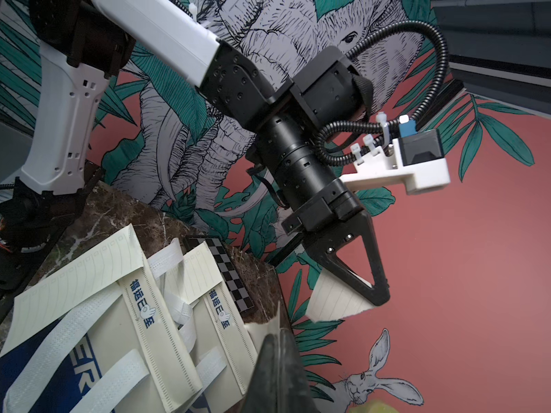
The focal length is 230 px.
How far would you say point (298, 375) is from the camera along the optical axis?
0.226 ft

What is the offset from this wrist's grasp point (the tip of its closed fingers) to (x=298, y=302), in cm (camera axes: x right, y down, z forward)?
(9.0, 29.8, 79.8)

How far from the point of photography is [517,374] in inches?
18.12

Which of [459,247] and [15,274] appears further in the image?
[459,247]

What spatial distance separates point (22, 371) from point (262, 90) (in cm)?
35.7

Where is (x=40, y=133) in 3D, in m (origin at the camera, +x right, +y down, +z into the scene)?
(-0.342, -0.099, 0.336)

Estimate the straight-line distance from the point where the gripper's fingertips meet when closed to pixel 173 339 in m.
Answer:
0.176

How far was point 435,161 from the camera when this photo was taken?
195mm

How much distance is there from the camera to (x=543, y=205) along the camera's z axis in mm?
546

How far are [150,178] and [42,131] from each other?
1.338 feet

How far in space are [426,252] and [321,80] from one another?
0.629 meters

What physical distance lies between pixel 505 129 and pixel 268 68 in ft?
2.271

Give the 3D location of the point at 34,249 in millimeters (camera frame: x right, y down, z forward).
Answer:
(-442, 73, 420)

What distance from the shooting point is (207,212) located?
854mm

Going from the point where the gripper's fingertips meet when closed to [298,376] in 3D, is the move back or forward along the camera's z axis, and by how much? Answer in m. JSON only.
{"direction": "back", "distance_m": 0.025}

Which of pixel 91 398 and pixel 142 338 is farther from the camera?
pixel 142 338

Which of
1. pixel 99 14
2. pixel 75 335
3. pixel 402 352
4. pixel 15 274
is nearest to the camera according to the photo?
pixel 75 335

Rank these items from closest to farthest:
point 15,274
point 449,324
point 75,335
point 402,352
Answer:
1. point 75,335
2. point 15,274
3. point 449,324
4. point 402,352

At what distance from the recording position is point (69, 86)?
1.017ft

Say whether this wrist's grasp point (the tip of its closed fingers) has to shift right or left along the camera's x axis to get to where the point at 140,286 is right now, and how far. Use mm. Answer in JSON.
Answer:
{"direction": "left", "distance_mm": 146}

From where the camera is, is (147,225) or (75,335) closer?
(75,335)

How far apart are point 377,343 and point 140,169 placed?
851mm

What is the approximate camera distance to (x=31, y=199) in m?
0.351

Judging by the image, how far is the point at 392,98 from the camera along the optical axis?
778 mm

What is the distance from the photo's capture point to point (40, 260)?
0.423 m

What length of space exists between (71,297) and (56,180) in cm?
20.6

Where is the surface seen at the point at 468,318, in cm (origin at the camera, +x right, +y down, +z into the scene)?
(46.1, 25.0, 54.7)
